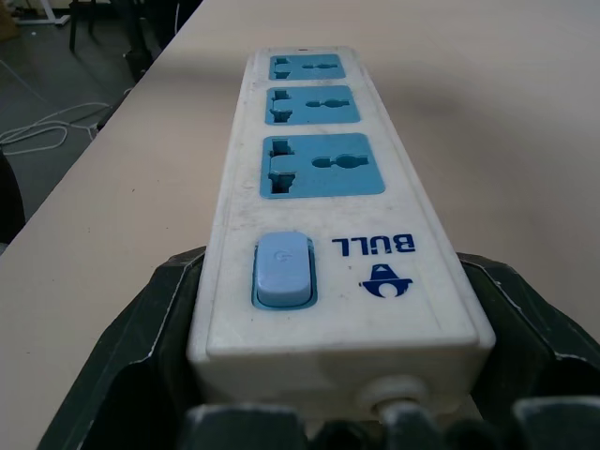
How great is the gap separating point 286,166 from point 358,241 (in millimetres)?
34

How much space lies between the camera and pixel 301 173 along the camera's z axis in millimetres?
95

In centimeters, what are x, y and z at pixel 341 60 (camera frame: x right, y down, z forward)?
(2.0, -7.2, 16.0)

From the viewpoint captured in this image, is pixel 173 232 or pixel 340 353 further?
pixel 173 232

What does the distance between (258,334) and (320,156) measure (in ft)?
0.18

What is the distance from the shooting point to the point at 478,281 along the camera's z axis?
72 mm

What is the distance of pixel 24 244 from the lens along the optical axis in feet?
0.45

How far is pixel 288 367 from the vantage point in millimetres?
62

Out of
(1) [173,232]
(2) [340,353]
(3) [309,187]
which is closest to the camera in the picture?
(2) [340,353]

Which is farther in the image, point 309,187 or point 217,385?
point 309,187

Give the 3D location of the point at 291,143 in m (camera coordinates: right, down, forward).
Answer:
(-0.001, -0.023, 0.107)

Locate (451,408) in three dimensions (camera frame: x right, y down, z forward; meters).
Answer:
(0.031, 0.036, 0.072)

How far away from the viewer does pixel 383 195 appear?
8.6 cm

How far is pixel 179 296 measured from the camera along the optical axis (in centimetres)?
6.6

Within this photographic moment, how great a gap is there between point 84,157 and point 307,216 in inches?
5.97

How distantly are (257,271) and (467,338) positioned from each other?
3.7cm

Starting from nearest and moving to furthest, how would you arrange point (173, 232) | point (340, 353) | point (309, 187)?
point (340, 353) → point (309, 187) → point (173, 232)

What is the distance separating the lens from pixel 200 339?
6.2cm

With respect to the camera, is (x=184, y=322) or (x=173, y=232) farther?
(x=173, y=232)

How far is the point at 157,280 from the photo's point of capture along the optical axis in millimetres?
70

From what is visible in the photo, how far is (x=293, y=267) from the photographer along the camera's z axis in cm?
6.8

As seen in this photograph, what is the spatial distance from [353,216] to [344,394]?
0.04 meters

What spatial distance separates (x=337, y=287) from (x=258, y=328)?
1.6 cm
